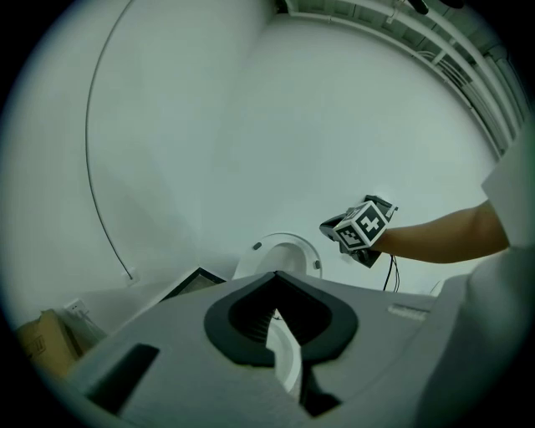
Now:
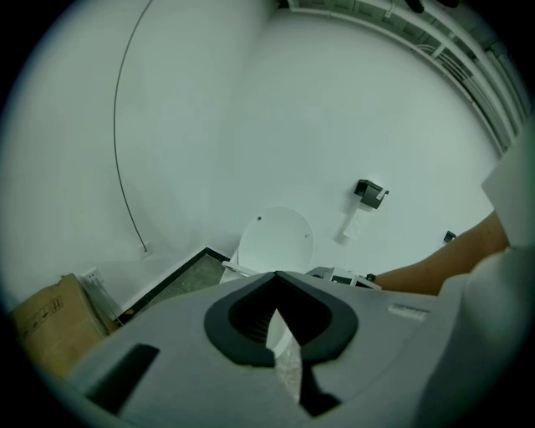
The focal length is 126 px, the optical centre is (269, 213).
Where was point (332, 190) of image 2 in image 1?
[337, 207]
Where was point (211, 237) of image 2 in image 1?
[205, 257]
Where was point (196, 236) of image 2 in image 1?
[187, 255]
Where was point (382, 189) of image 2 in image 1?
[391, 205]
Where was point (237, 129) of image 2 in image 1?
[232, 140]
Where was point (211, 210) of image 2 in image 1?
[204, 228]
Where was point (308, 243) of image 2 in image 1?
[315, 272]
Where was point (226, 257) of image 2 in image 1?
[221, 279]
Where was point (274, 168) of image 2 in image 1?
[274, 184]
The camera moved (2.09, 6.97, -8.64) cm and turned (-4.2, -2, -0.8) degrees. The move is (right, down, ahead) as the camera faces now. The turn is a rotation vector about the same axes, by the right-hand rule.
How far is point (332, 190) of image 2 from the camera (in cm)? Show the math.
Match in image 1: (337, 207)
Lens distortion: too large to triangulate
Estimated depth ≈ 73.7 cm
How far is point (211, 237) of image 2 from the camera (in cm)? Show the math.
Match in image 1: (205, 257)
Lens distortion: too large to triangulate
Estimated depth ≈ 109.3 cm
